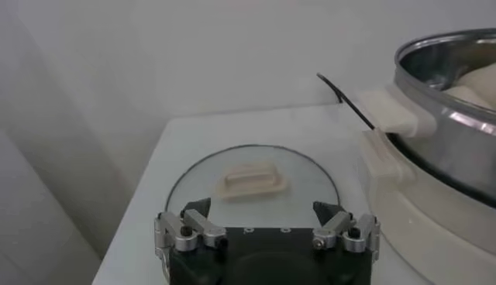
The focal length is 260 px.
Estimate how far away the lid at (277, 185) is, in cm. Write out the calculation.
Physical size ≈ 27.7 cm
Edges: (175, 184), (335, 187)
Size in pixels = √((335 - 175)² + (187 - 184)²) = 160 px
Distance from the camera = focal length · physical size / size in pixels = 260 · 27.7 / 160 = 45.0 cm
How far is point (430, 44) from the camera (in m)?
0.332
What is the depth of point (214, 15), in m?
0.532
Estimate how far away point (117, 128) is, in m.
0.666
